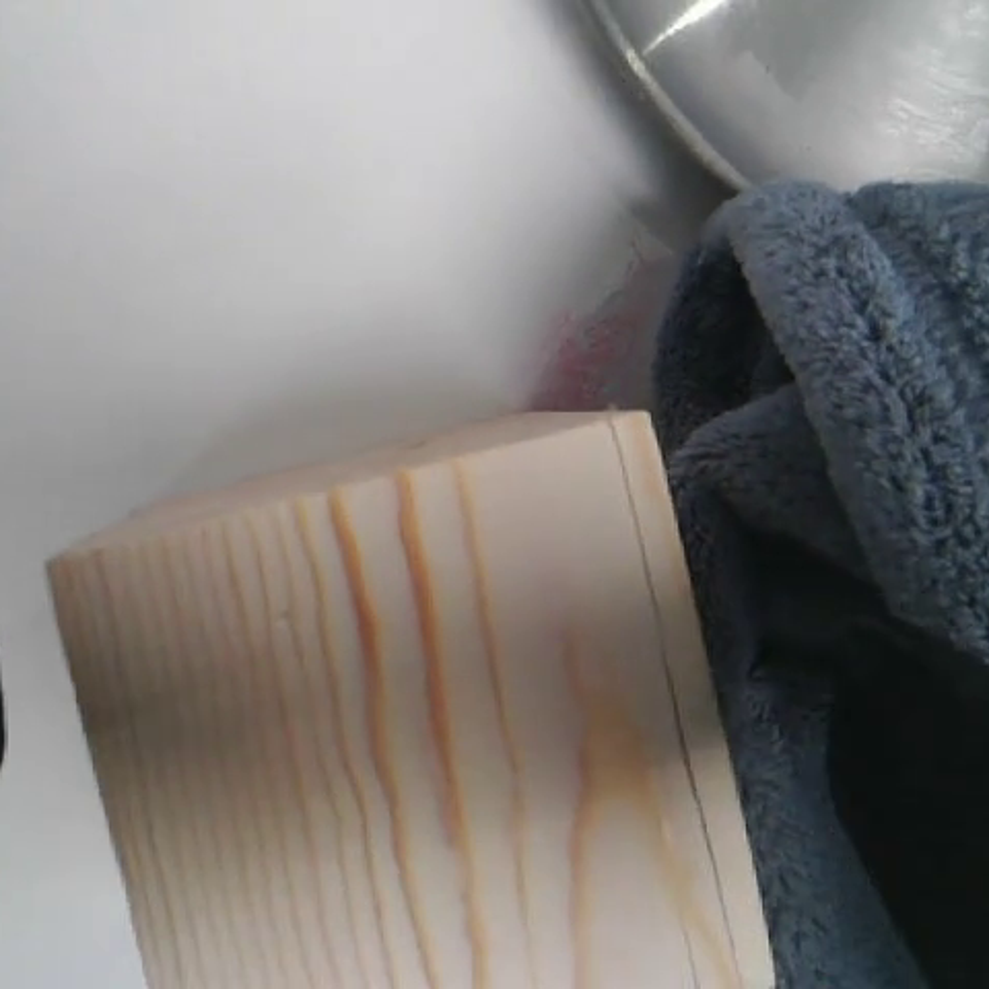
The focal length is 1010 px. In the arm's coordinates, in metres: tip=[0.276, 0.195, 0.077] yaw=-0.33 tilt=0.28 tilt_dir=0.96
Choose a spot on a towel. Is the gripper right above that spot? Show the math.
Towel: at (862, 359)
Where the gripper would land: (368, 577)
Error right in the image ≈ 0.059 m
Error up in the image ≈ 0.046 m
Image right, in the arm's axes = (cos(yaw), sin(yaw)) = (cos(-0.33), sin(-0.33)) = (0.946, -0.324)
Image up, in the arm's axes = (-sin(yaw), cos(yaw)) = (0.324, 0.946)
Move = error right * image right + error up * image up = 0.059 * (0.946, -0.324) + 0.046 * (0.324, 0.946) = (0.071, 0.024) m
New position = tip + move = (0.276, 0.195) + (0.071, 0.024) = (0.347, 0.219) m
Distance to move = sqrt(0.071^2 + 0.024^2) = 0.075 m
Lined up (within 0.02 m)? 0.075 >= 0.02, so no
